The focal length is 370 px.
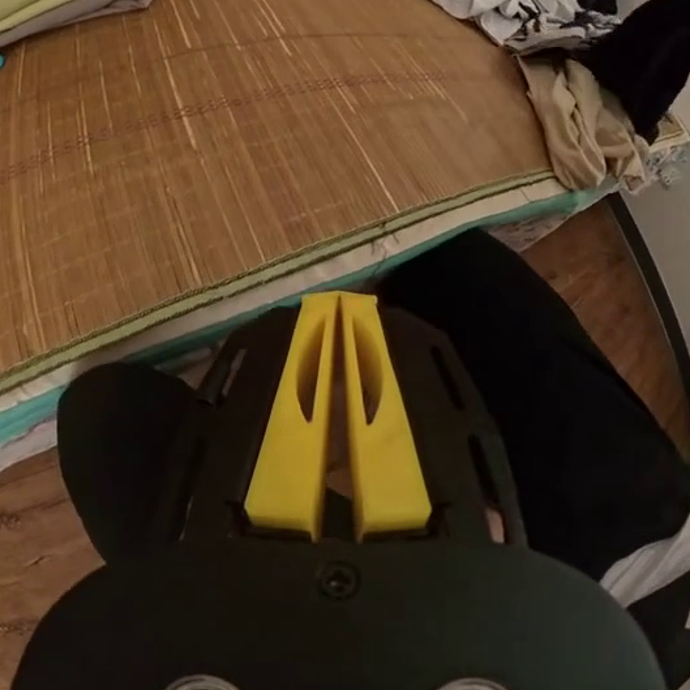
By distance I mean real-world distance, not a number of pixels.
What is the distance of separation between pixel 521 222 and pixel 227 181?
1.134 feet

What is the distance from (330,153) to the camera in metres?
0.313

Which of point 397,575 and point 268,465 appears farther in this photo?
point 268,465

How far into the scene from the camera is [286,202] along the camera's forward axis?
291 mm

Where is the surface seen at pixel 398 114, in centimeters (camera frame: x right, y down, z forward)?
(6.0, -25.3, 35.0)

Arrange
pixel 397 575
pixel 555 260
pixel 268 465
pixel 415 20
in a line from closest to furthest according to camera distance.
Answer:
pixel 397 575 → pixel 268 465 → pixel 415 20 → pixel 555 260

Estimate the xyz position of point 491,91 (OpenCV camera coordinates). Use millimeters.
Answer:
(214, -359, 421)

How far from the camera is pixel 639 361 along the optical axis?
1.252m

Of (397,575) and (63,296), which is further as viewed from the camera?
(63,296)

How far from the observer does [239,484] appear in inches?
2.75

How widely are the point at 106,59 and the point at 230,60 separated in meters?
0.140

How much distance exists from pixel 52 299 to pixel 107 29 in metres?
0.331

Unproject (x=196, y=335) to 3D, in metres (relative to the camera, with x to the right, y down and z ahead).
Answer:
(-0.115, -0.005, 0.269)

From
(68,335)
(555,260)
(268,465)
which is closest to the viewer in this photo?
(268,465)

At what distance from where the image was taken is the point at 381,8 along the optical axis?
397 millimetres

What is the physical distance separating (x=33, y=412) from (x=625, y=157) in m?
0.873

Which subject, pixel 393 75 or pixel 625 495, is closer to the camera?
pixel 625 495

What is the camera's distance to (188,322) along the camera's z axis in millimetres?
260

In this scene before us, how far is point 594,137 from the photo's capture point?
425mm

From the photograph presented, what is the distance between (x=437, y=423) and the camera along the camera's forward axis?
81mm

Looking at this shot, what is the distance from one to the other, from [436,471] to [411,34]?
57.6cm

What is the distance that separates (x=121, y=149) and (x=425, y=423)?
33.3 centimetres

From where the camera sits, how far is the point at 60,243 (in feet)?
0.758
